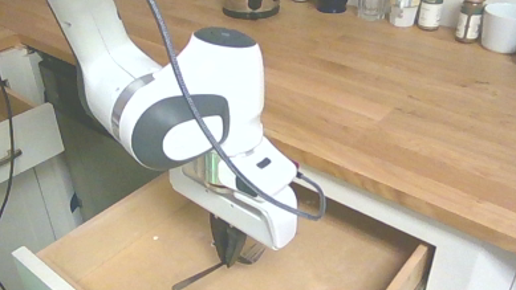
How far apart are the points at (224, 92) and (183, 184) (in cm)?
20.9
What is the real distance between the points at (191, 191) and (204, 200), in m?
0.03
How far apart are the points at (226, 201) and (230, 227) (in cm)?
4.8
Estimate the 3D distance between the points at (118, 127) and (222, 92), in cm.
11.3
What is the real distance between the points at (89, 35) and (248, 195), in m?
0.25
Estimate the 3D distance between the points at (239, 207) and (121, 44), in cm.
24.2
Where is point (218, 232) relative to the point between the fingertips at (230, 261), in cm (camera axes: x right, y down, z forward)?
-1.5, -4.8, -3.1
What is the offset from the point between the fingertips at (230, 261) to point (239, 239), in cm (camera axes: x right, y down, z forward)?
1.4, -4.1, -4.2
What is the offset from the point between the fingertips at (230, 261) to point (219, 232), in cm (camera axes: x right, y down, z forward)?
-1.4, -4.8, -3.3
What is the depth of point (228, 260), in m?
0.73
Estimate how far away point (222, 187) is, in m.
0.64
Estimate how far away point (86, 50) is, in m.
0.56
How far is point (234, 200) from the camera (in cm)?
65.3
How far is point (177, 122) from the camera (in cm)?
50.7
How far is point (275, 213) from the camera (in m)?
0.60
